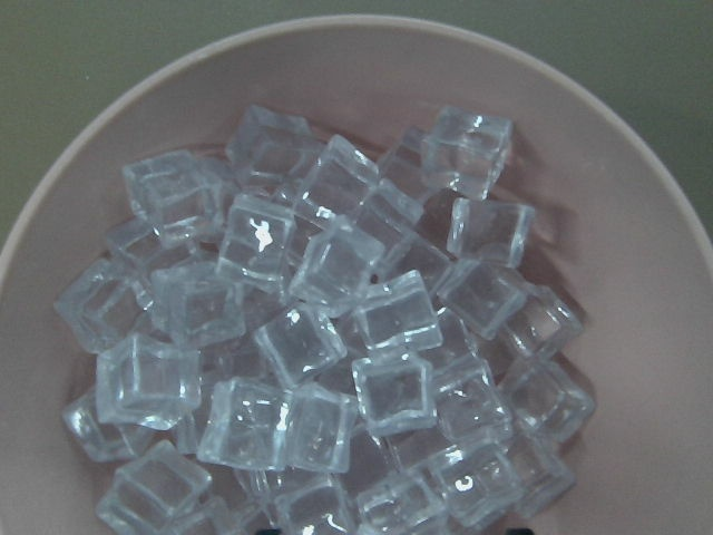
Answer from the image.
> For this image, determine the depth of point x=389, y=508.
Maybe 0.173 m.
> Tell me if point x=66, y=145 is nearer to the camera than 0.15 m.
no
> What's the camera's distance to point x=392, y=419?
Looks like 0.165 m.
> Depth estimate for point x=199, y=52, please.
The depth is 0.145 m.
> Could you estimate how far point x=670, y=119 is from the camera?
It's 0.245 m away.
